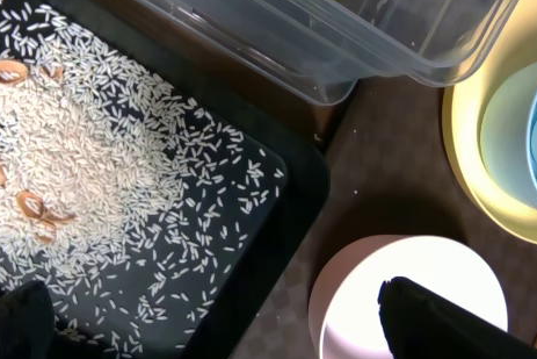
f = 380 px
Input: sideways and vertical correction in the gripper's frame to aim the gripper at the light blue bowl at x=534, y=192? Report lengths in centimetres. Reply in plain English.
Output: The sideways and vertical offset from the gripper's axis to the light blue bowl at x=534, y=192 is 19.1cm right and 3.9cm down.
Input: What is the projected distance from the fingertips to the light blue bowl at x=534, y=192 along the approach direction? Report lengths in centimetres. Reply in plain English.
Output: The forward offset of the light blue bowl at x=534, y=192 from the gripper's fingertips along the approach axis is 12.2cm.
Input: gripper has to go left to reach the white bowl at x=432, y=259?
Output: No
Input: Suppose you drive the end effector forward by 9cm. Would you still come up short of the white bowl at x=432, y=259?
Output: Yes
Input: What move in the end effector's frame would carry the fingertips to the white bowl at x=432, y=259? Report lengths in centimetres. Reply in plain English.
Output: Measured from the fingertips in the tool frame, the white bowl at x=432, y=259 lies 13.9cm right, 8.5cm down and 11.7cm forward.
